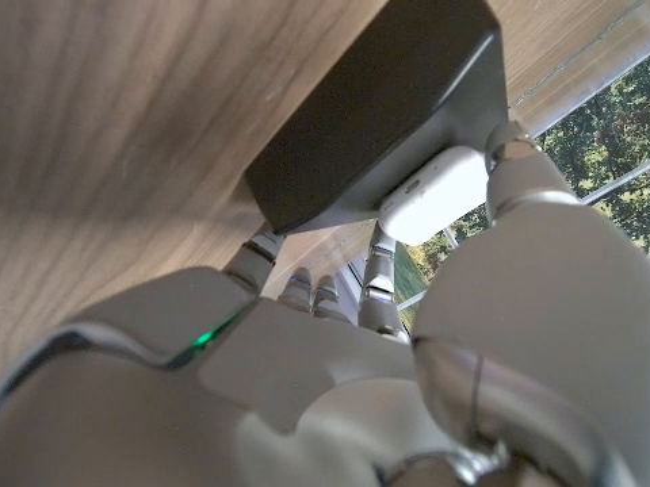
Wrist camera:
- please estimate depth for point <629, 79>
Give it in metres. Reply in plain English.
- The depth is 0.390 metres.
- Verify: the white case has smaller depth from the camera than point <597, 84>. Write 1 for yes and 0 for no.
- 1
